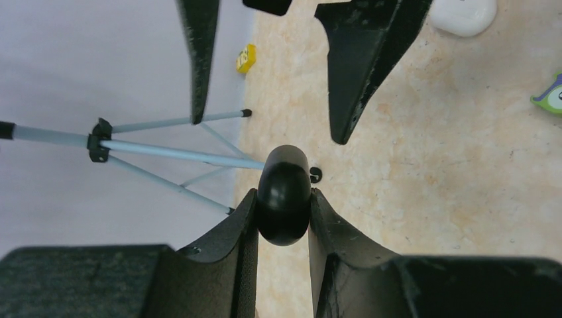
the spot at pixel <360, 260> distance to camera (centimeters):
6.5
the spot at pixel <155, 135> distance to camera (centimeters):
64.1
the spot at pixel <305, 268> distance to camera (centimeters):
45.6
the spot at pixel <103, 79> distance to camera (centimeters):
58.8
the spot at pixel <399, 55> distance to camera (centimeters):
14.6
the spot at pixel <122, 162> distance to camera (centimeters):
48.4
